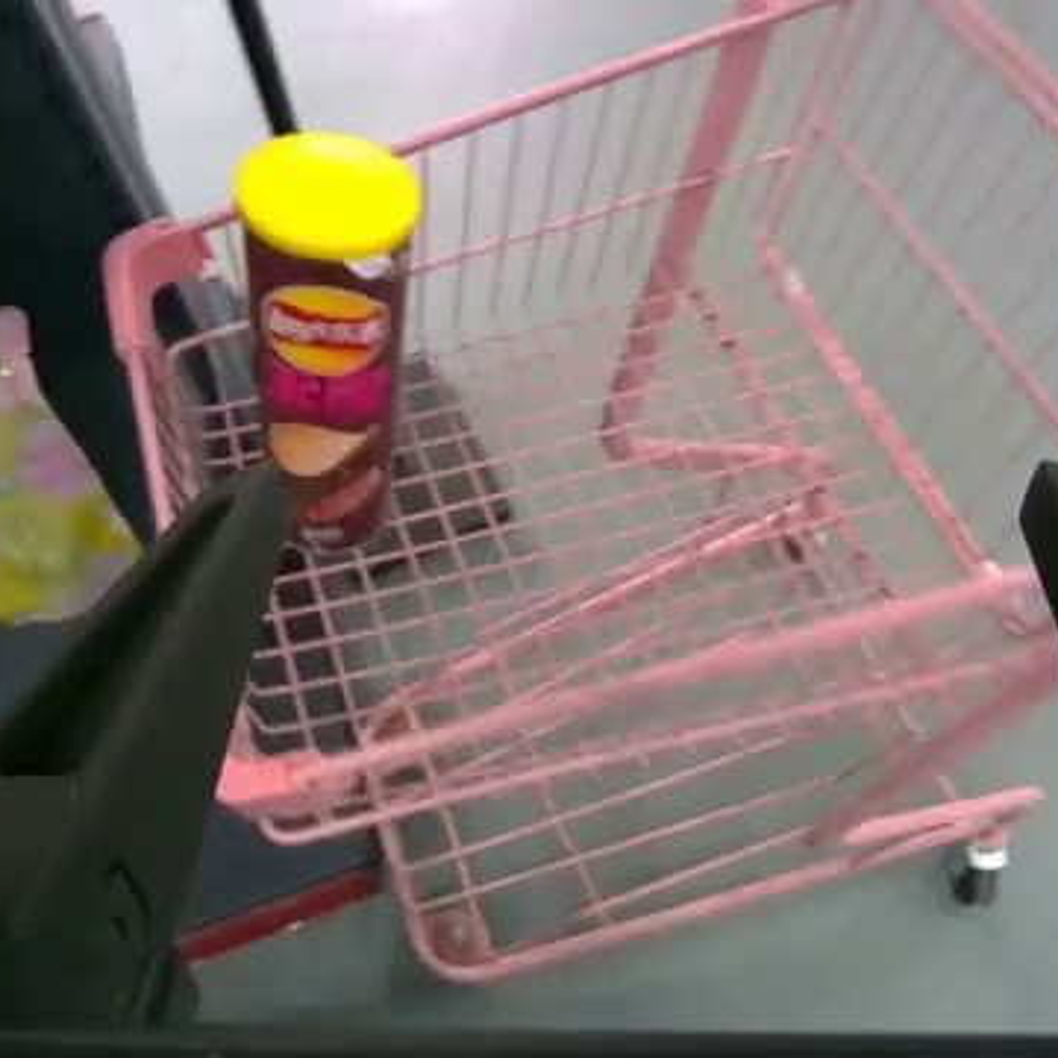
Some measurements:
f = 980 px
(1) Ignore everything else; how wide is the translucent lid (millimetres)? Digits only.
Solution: 67
